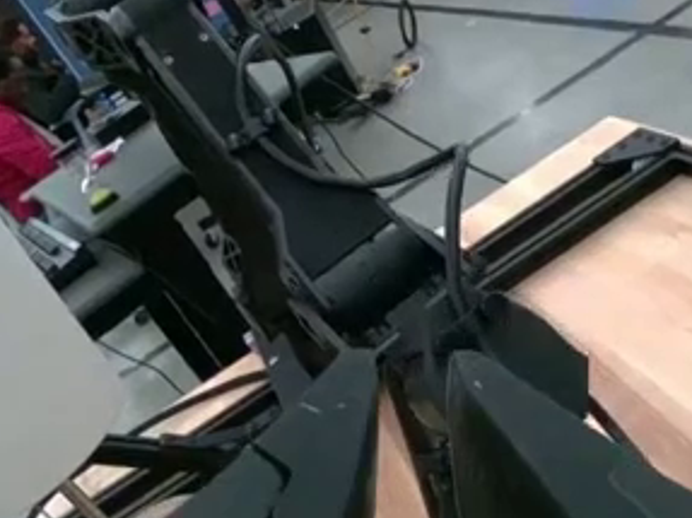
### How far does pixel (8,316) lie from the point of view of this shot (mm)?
approximately 485 mm

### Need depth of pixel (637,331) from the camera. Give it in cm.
approximately 59.6 cm

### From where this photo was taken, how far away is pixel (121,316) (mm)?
approximately 1125 mm

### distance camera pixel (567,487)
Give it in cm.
approximately 6.7 cm

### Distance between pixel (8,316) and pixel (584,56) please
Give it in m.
approximately 3.287 m

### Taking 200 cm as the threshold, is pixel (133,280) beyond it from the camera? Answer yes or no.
no

